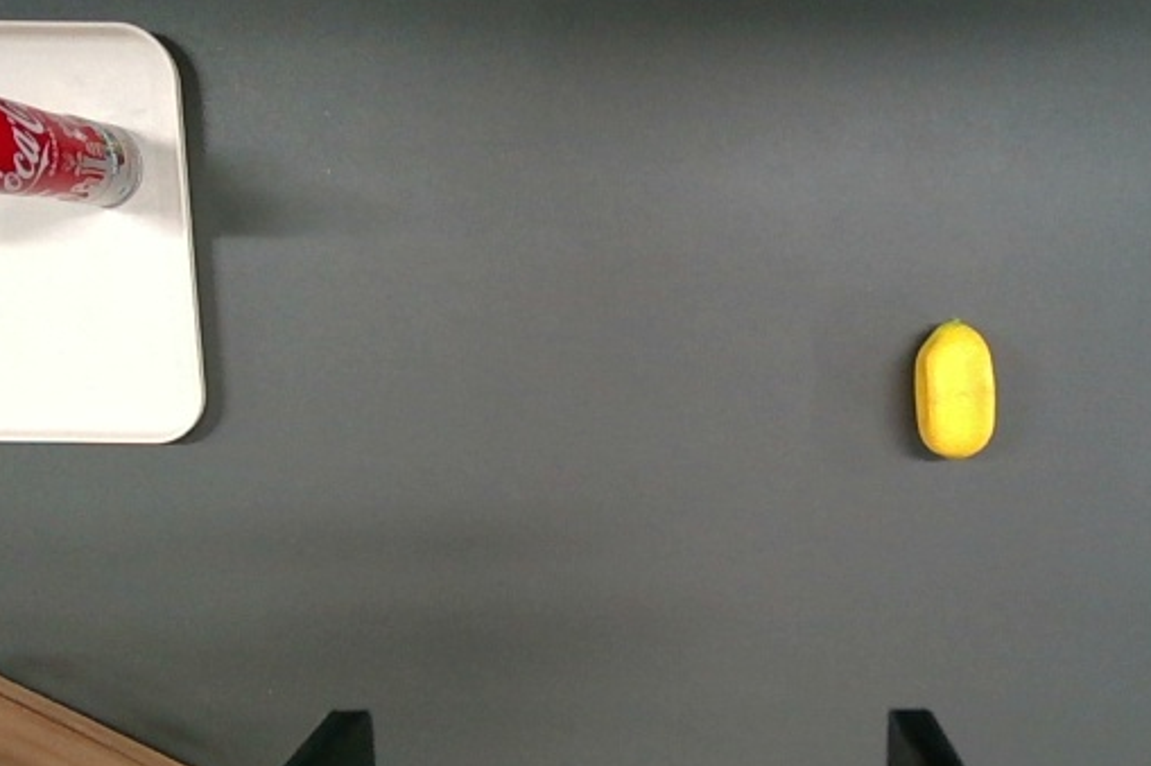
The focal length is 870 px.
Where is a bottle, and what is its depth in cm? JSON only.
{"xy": [3, 145], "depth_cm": 45.7}
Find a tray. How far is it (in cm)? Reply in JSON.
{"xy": [68, 301], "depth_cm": 57.7}
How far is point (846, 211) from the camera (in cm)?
56.6
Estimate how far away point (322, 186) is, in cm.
56.5
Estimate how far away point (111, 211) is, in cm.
56.8
